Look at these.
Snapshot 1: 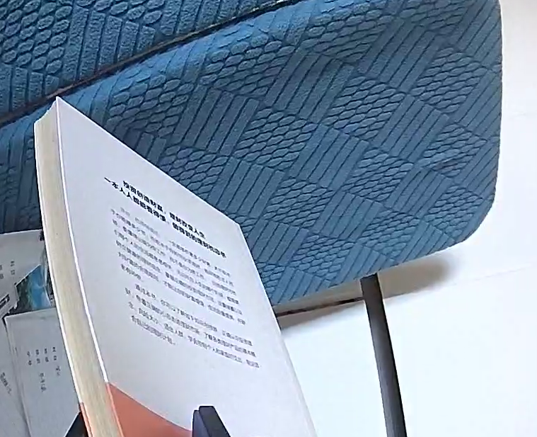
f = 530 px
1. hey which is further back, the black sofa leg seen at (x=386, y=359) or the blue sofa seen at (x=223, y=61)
the black sofa leg
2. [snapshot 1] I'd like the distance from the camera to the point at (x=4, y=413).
404 millimetres
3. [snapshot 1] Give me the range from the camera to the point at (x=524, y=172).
824 millimetres
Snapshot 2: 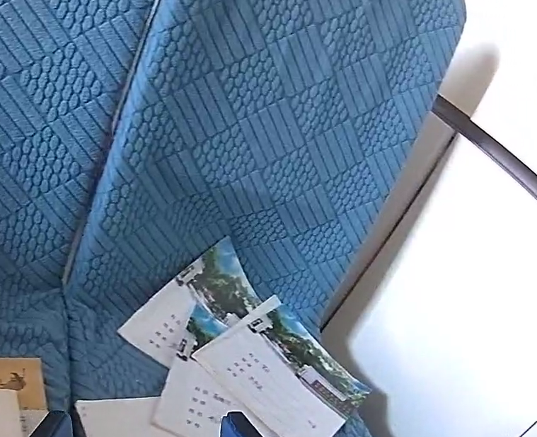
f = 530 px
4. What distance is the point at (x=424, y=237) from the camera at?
732 millimetres
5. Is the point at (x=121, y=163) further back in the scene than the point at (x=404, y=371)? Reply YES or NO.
NO
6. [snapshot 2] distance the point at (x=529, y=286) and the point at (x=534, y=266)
25 millimetres
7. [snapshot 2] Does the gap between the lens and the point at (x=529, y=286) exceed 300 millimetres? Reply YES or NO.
YES
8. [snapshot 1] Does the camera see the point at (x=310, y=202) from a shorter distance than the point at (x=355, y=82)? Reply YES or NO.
NO
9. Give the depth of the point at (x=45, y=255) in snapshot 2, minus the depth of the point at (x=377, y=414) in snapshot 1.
-105 millimetres
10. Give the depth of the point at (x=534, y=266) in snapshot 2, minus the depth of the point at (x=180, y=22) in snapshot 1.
211 millimetres
